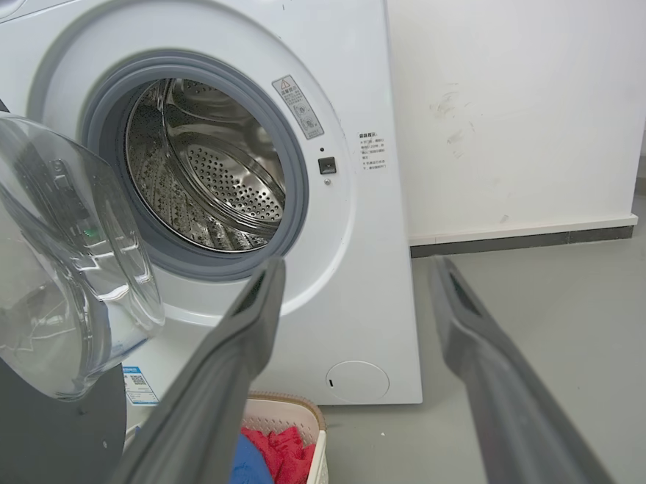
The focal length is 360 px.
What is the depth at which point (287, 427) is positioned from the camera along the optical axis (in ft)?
1.924

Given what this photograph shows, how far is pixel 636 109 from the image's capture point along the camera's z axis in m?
0.871

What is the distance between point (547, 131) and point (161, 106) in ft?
3.236

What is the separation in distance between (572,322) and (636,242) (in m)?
0.457

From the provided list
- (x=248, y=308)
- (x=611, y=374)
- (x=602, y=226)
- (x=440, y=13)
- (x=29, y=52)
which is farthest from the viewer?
(x=602, y=226)

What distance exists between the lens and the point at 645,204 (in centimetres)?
117.5

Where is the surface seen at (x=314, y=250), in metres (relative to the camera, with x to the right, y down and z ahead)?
(-0.014, 0.012, 0.552)

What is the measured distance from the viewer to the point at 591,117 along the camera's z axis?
2.956ft

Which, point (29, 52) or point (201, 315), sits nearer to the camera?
point (29, 52)

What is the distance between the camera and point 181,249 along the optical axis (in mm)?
642

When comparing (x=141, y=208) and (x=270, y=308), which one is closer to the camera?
(x=270, y=308)

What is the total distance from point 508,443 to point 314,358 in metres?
0.598

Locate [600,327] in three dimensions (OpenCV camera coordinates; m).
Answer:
(0.613, 0.190, 0.747)

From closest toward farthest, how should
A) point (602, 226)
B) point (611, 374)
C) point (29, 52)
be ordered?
point (29, 52) < point (611, 374) < point (602, 226)

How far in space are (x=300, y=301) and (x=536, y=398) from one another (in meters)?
0.530

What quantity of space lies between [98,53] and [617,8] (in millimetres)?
1076

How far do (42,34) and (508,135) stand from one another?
0.989m

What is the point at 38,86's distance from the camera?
50.7cm

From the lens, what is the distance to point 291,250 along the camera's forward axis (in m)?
0.561

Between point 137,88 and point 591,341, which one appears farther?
point 591,341

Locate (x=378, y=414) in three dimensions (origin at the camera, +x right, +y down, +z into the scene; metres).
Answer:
(0.105, 0.332, 0.685)

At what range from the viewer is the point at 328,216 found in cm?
52.3

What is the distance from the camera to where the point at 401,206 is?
473 mm
